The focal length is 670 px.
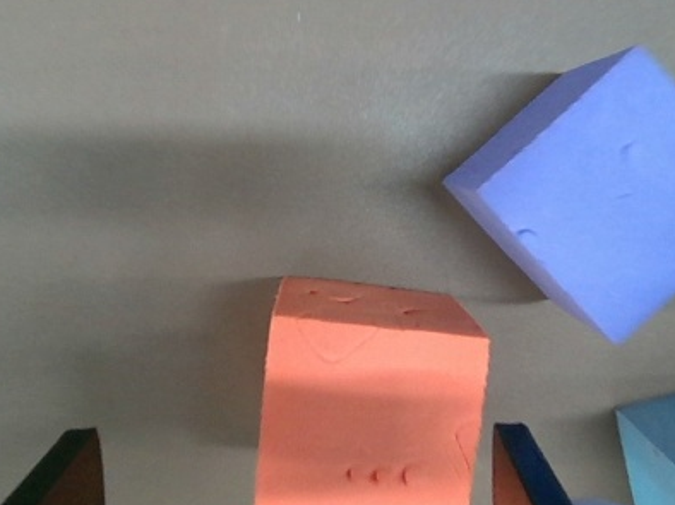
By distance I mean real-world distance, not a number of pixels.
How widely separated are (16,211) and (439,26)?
6.31 inches

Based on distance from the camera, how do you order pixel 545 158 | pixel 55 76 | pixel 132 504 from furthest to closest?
pixel 132 504 → pixel 55 76 → pixel 545 158

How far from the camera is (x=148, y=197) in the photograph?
0.755ft

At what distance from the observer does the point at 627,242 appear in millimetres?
180

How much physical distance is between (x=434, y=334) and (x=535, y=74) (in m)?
0.103

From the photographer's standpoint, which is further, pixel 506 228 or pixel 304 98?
pixel 304 98

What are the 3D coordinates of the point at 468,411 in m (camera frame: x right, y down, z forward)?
(0.036, 0.043, 0.184)

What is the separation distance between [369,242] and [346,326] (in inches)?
2.23

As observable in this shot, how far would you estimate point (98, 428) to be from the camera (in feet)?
0.798

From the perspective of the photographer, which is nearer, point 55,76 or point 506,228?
point 506,228

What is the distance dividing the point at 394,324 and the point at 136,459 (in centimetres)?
11.9

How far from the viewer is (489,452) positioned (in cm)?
24.5

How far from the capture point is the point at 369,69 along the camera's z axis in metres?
0.223

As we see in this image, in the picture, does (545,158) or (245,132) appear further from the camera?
(245,132)

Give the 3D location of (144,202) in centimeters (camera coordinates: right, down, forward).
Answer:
(-6.7, -1.8, 23.0)

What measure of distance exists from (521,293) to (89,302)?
15.2cm

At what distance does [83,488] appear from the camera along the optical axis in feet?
0.470

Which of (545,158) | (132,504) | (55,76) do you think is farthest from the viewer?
(132,504)

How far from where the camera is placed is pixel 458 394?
184 mm

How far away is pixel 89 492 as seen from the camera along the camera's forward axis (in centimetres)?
14.7

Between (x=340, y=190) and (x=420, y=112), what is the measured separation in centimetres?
3.9

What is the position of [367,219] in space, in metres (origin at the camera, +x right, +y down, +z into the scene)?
(0.010, -0.012, 0.232)

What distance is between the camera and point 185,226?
232mm
